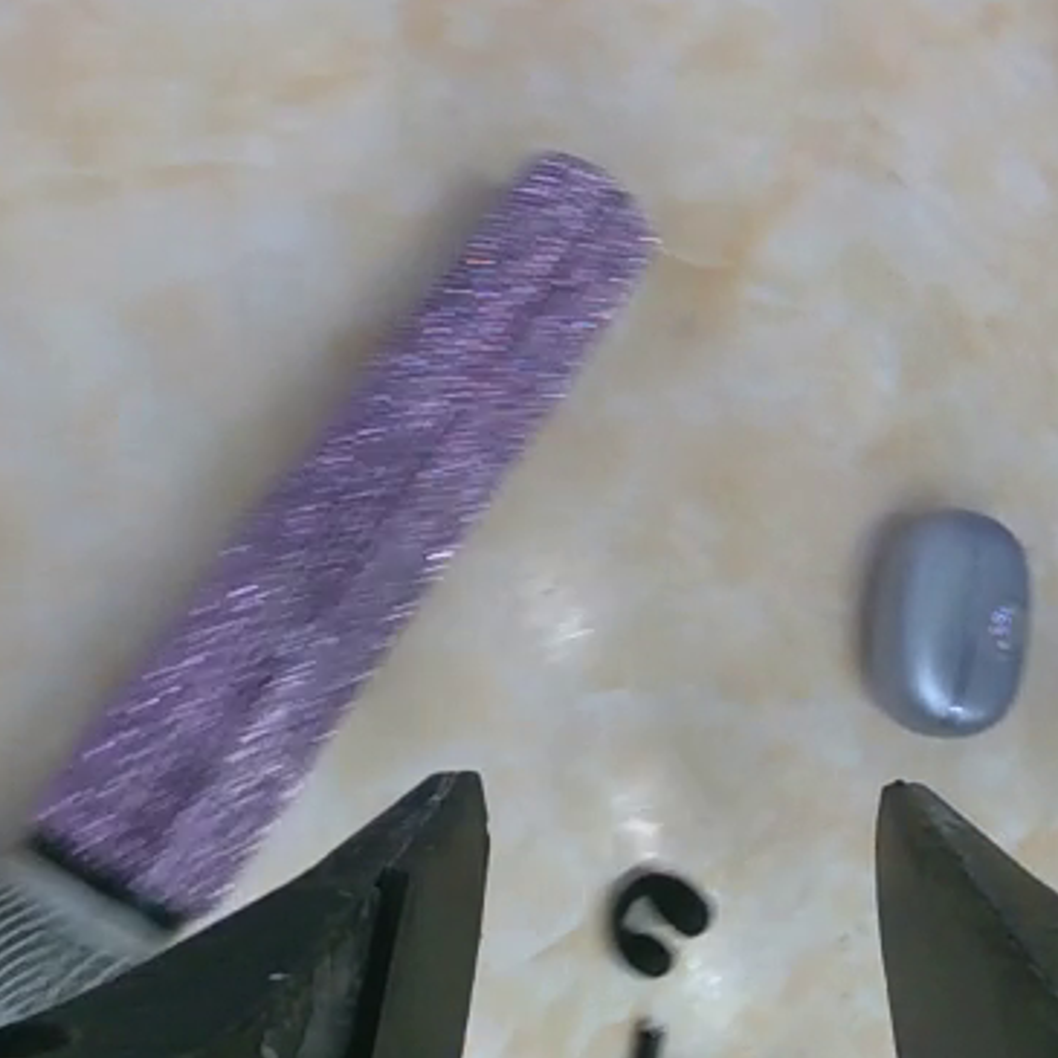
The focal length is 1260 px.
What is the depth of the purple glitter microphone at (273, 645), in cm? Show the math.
True size ≈ 3.7 cm
Opposite edges: (201, 586), (347, 705)
Size in the image = √((347 − 201)² + (705 − 586)²) = 188 px
Distance from the camera = focal length × true size ÷ size in the image = 1260 × 3.7 ÷ 188 = 24.8 cm
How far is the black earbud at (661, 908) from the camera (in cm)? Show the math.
True size ≈ 2.4 cm
Opposite edges: (620, 953), (685, 883)
Size in the image = √((685 − 620)² + (953 − 883)²) = 96 px
Distance from the camera = focal length × true size ÷ size in the image = 1260 × 2.4 ÷ 96 = 31.5 cm
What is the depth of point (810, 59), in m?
0.351
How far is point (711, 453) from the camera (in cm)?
33.5
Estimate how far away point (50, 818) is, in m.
0.230
